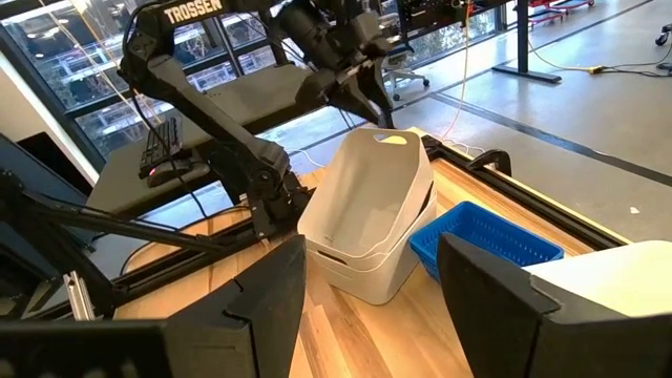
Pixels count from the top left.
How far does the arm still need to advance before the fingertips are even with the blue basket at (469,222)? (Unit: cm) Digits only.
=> 37.0
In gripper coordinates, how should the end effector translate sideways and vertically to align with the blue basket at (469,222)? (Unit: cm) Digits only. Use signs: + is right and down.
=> [18.2, 17.3]
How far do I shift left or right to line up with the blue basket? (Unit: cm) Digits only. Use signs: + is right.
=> 18.2
